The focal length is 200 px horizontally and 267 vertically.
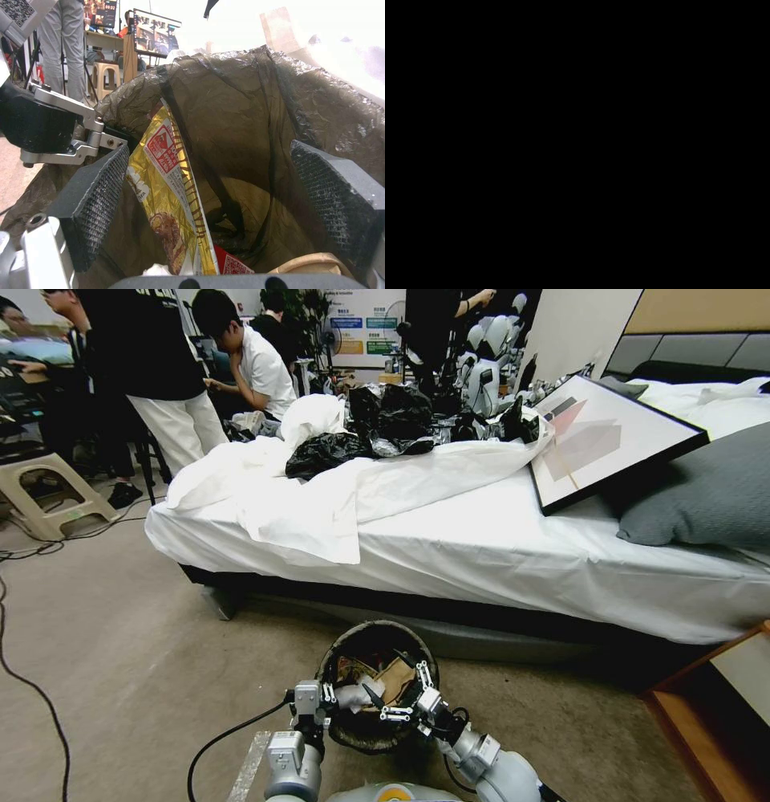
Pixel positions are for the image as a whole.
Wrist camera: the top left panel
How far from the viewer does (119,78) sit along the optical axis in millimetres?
2525

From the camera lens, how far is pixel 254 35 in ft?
1.070

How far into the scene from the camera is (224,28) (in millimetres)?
401

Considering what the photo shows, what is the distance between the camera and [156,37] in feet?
6.345

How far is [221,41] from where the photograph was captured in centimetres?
39.5

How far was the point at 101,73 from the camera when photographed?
2.354 metres

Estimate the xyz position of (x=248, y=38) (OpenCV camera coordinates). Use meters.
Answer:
(0.096, -0.138, 0.336)

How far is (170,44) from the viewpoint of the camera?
78.32 inches

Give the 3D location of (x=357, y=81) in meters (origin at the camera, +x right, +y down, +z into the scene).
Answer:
(0.239, -0.068, 0.279)

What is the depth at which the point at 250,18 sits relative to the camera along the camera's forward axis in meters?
0.362

